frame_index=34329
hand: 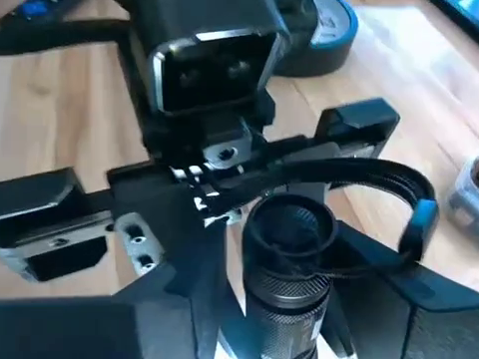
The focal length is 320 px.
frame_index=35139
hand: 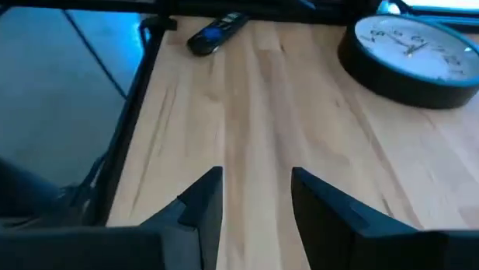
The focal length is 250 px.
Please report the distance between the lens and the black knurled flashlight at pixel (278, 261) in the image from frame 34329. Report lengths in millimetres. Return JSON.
{"estimate_mm": 82}

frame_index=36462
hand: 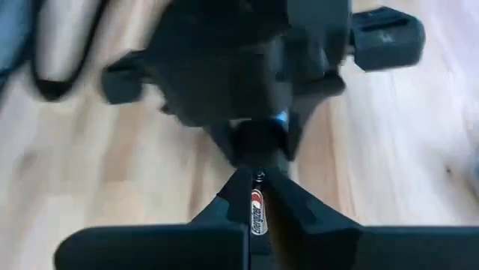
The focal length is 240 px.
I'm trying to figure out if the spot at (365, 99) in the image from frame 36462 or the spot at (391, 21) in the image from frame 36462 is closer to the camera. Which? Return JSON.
{"estimate": "spot at (391, 21) in the image from frame 36462"}

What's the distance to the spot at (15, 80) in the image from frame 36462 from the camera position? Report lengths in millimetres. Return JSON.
{"estimate_mm": 274}

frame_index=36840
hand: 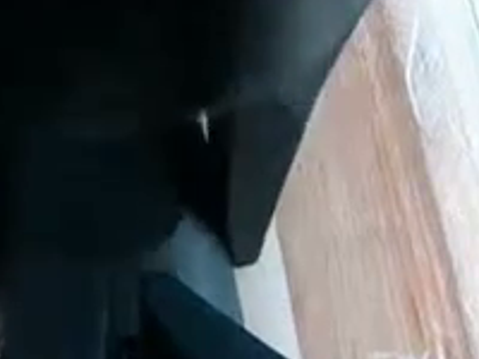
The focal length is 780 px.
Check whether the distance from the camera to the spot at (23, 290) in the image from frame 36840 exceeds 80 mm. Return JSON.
{"estimate": true}

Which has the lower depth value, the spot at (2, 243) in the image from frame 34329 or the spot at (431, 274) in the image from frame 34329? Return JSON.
{"estimate": "spot at (431, 274) in the image from frame 34329"}

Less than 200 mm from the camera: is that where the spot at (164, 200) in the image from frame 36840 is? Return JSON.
{"estimate": true}

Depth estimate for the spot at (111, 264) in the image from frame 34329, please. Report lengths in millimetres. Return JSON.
{"estimate_mm": 240}

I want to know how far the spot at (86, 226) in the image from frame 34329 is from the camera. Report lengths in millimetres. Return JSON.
{"estimate_mm": 131}

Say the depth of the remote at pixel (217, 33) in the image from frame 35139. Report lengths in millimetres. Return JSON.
{"estimate_mm": 369}

